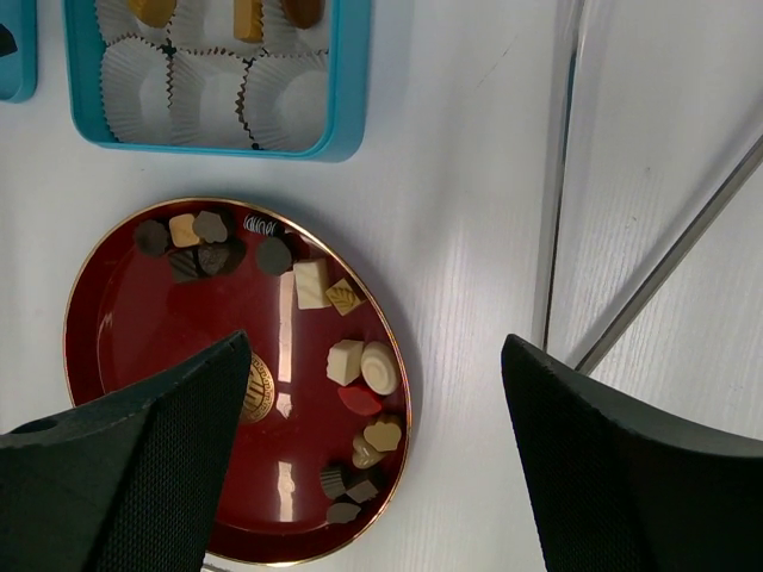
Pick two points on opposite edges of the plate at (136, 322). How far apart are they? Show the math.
Actual size ≈ 29.1 cm
Edges: (114, 229), (377, 515)
Size in the image = sqrt((377 - 114)^2 + (515 - 229)^2) = 389 px
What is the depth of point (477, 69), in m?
0.286
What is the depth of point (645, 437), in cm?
7.0
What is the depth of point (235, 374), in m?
0.132
